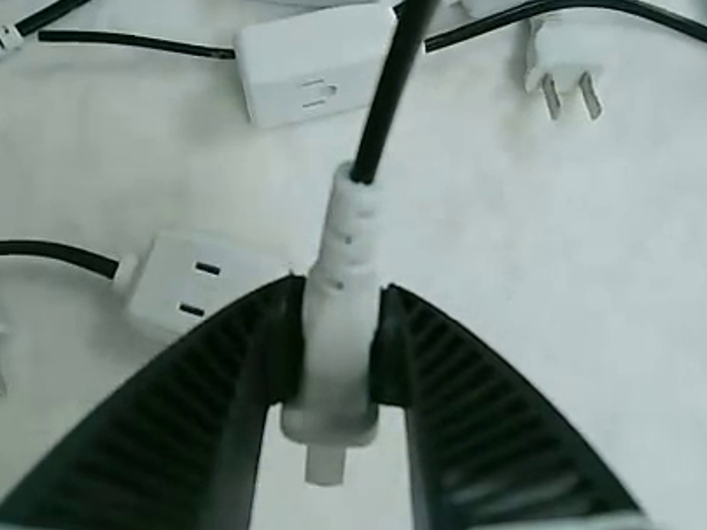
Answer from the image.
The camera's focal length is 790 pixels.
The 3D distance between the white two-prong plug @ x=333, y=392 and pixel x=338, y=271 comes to 2.0 centimetres.
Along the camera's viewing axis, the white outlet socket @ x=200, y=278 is 21.8 centimetres out.
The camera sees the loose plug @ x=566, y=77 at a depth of 25.6 centimetres.
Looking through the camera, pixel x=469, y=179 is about 24.9 centimetres away.
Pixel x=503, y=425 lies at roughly 9.9 centimetres from the camera.
